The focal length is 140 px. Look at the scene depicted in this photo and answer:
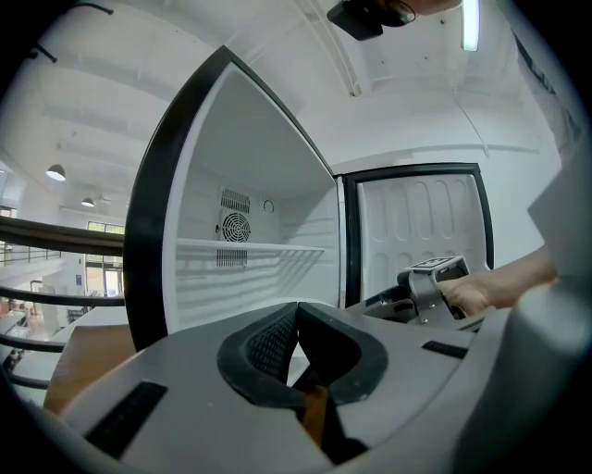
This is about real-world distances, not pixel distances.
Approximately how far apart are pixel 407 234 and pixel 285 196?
394mm

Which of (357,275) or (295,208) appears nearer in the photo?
(357,275)

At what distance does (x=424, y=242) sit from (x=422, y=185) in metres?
0.16

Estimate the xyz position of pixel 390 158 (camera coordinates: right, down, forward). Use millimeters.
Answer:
(1525, -1275, 1854)

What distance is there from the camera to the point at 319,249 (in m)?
0.37

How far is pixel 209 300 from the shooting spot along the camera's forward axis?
267mm

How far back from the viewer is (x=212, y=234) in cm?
28.8

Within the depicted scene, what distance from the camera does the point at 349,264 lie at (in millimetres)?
365

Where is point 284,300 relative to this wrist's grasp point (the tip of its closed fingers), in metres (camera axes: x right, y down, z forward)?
(-0.051, 0.164, 0.341)

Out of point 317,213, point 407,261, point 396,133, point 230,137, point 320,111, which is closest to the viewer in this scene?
point 230,137

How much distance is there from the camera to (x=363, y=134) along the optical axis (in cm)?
196.9

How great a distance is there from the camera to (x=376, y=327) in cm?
6.2

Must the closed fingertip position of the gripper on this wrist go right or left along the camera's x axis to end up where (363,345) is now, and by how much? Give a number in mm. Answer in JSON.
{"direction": "right", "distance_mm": 21}

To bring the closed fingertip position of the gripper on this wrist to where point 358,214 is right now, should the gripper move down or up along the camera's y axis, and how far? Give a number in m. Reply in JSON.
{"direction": "up", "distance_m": 0.117}

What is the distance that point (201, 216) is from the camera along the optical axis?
0.876ft

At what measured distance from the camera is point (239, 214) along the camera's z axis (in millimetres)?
355

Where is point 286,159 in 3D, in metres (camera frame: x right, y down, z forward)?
(-0.026, -0.182, 0.304)

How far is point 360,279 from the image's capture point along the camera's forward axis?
1.142 ft

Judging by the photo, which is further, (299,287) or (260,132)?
(299,287)

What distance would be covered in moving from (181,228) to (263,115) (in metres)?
0.26

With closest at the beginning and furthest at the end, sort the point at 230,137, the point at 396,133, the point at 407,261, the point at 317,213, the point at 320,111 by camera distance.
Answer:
the point at 230,137
the point at 407,261
the point at 317,213
the point at 396,133
the point at 320,111

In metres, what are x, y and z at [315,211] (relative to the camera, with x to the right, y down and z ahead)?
(0.058, -0.079, 0.430)

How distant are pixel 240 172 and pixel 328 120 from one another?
306.4 centimetres

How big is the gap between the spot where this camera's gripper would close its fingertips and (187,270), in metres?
0.26

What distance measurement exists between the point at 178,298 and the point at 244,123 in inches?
13.63

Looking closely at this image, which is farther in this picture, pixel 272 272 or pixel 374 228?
pixel 272 272

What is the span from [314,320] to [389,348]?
5.0 cm
